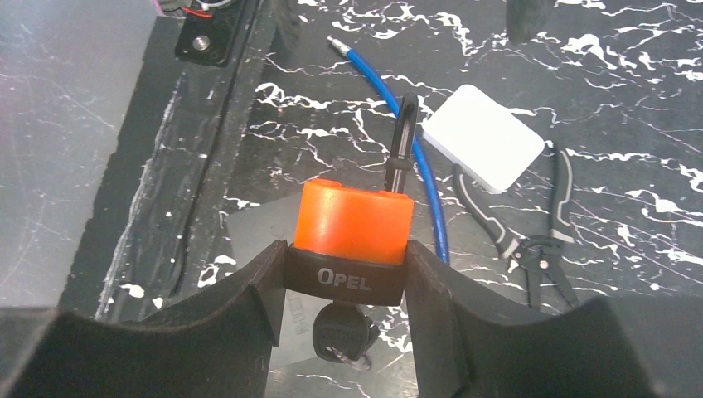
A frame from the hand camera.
Q: Who's closer to the camera, point (558, 298) or point (2, 242)?
A: Point (558, 298) is nearer the lens.
Q: Who's closer to the camera, point (194, 59) or point (279, 227)?
A: Point (279, 227) is nearer the lens.
Q: Which has the lower depth value, point (626, 194) or point (93, 240)?
A: Point (626, 194) is nearer the lens.
Q: How far does the camera sit from point (608, 57)?
A: Close to 0.383 m.
Q: Find the real distance, not the image one, between point (93, 240) and point (608, 57).
A: ~0.608 m
Q: What is the direct line distance between point (194, 59) and point (626, 194)?
A: It comes to 0.504 m.
